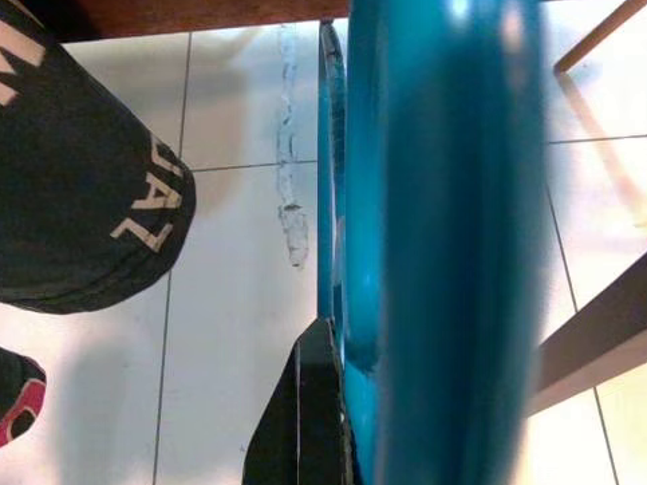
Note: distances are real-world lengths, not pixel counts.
Question: Measure the spot at (600, 260) to the spot at (135, 359), straight line. Reply in plain English.
Answer: Somewhere around 24.5 inches.

Question: How much deeper does the spot at (176, 90) sit in the image than the spot at (135, 359)? Reply in plain English.
Answer: Around 7.5 inches, I think.

Question: I want to know how far the spot at (600, 260) is from the camera. Reply in plain English.
Answer: It's 28.3 inches away.

Question: Which one is deeper in the image, the spot at (287, 267) or the spot at (322, 422)? Reply in plain English.
Answer: That's the spot at (287, 267).

Question: depth check: the spot at (130, 472) vs the spot at (221, 158), which is farther
Reply in plain English.
Answer: Probably the spot at (221, 158).

